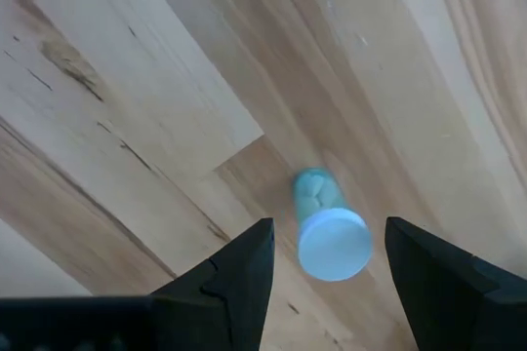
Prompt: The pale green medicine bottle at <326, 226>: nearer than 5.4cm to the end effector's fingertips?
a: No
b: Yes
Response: b: Yes

